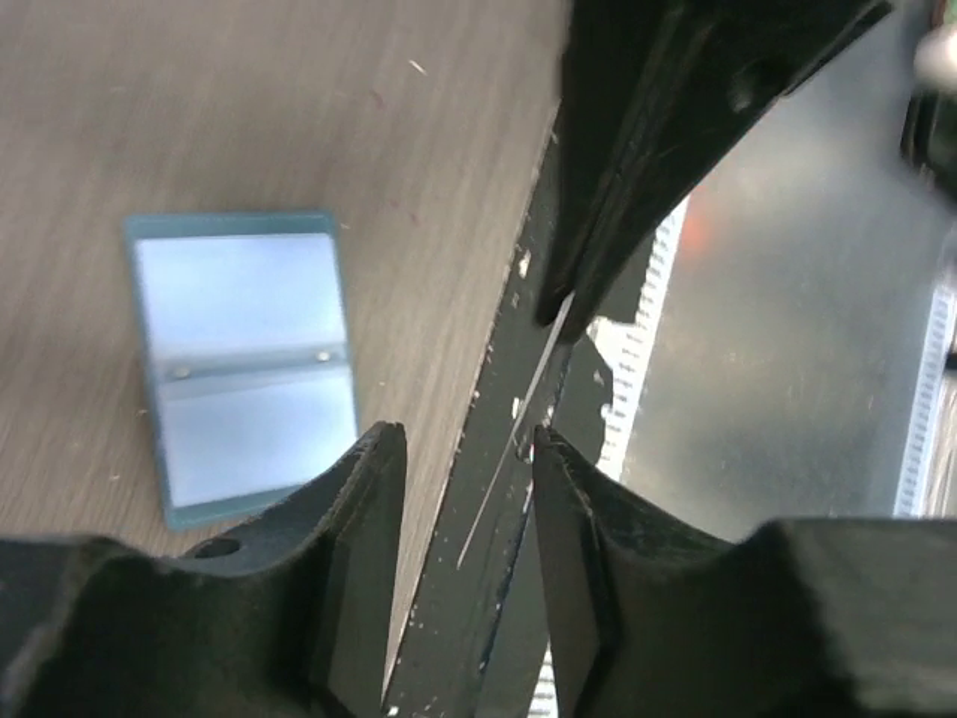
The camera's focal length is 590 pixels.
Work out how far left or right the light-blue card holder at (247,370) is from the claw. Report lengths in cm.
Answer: Left: 11.7 cm
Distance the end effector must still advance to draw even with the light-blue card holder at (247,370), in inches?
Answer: 4.4 in
